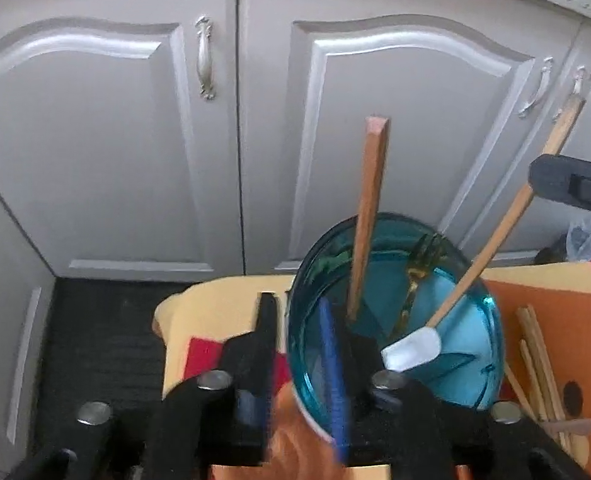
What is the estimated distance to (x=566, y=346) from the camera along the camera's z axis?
1.014ft

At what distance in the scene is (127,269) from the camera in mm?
767

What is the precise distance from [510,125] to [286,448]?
20.70 inches

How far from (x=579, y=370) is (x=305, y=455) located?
277 mm

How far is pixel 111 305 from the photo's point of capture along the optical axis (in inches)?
31.41

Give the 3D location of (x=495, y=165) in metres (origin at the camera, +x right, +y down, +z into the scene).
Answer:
(0.334, -0.120, 0.579)

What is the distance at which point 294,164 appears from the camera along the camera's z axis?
55.4 cm

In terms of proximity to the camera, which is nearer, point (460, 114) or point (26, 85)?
point (26, 85)

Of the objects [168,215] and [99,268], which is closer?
[168,215]

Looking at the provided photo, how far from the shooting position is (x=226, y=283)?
1.095ft

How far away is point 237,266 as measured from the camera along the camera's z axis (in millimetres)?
784

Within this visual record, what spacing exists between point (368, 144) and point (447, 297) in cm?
10.5

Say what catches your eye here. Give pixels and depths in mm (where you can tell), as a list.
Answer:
- gold fork (419, 273): 218 mm
- wooden stick (368, 213): 186 mm
- white-tipped wooden spatula (479, 270)
- blue glass cup (397, 308)

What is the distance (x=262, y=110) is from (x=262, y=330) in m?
0.41

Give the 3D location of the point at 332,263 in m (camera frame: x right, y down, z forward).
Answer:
(0.019, 0.012, 0.198)

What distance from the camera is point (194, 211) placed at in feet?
2.06

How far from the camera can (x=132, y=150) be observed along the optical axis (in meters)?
0.50

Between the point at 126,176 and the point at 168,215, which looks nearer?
the point at 126,176
